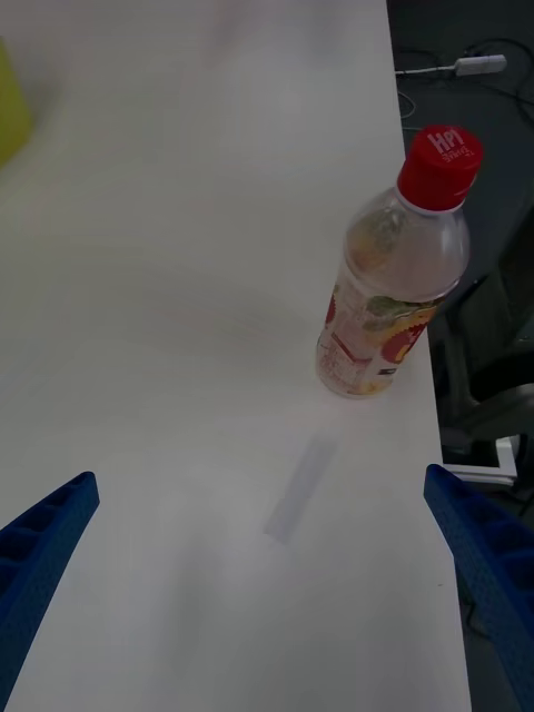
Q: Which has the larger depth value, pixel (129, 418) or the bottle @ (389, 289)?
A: pixel (129, 418)
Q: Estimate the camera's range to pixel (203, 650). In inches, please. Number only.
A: 10.9
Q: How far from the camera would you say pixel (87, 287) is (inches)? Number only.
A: 15.9
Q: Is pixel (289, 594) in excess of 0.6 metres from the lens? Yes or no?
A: No
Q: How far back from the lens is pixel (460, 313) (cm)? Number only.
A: 58.3
